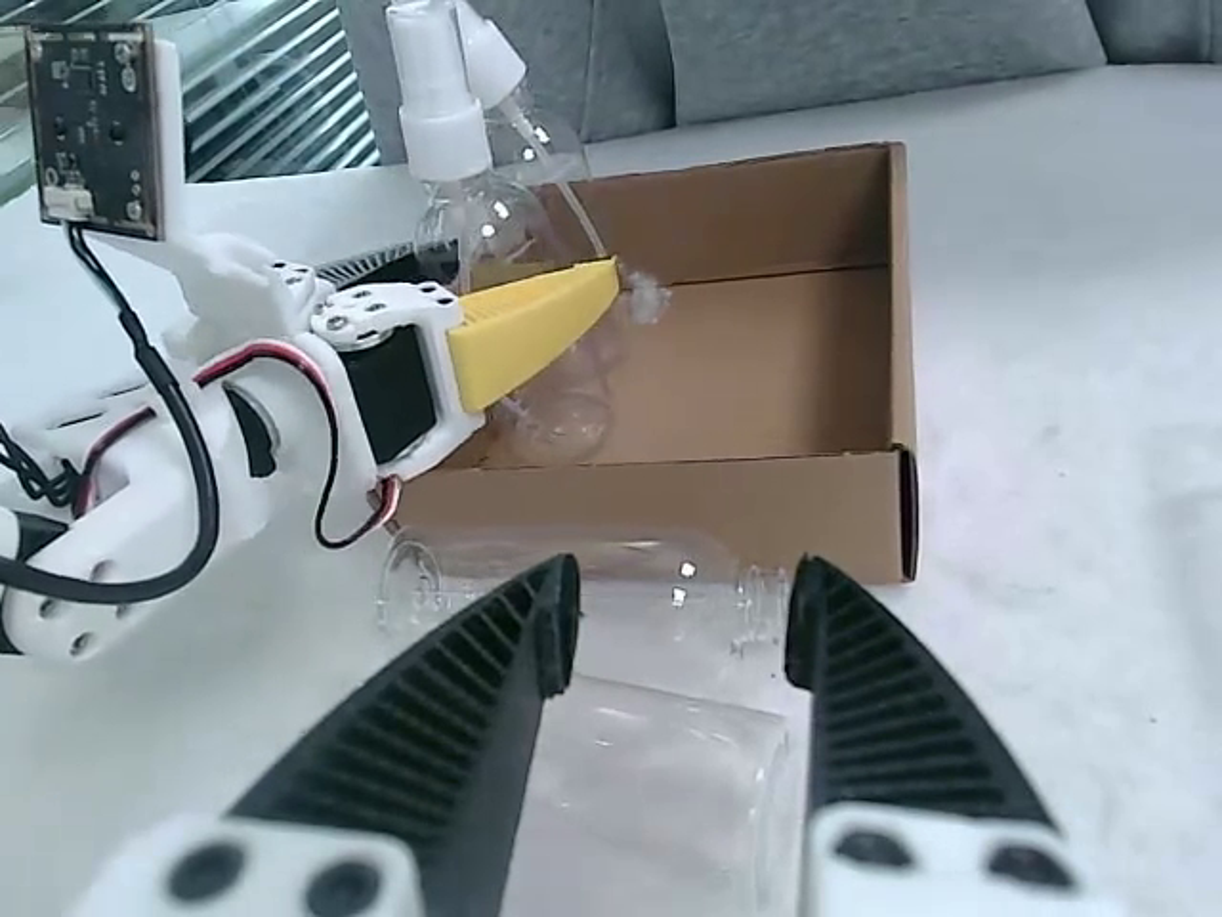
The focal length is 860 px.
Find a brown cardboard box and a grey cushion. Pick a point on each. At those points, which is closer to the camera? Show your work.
Brown cardboard box: at (760, 434), depth ≈ 33.5 cm
Grey cushion: at (760, 56), depth ≈ 47.2 cm
Depths: 33.5 < 47.2
Closer to the camera: brown cardboard box
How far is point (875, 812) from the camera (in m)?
0.079
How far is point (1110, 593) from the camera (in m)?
0.237
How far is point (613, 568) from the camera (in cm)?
28.1
